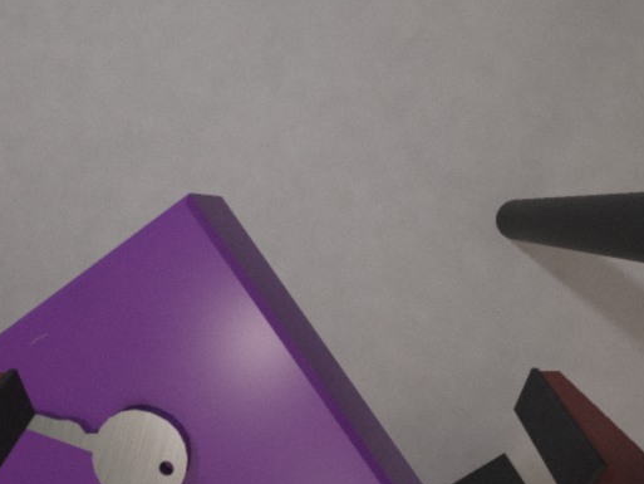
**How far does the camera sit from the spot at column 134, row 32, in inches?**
approximately 34 inches

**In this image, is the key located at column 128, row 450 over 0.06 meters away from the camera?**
yes

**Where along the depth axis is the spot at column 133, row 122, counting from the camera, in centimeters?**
approximately 89 centimeters

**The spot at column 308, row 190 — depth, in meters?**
approximately 0.88 meters

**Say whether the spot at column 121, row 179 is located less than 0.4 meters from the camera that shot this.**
no

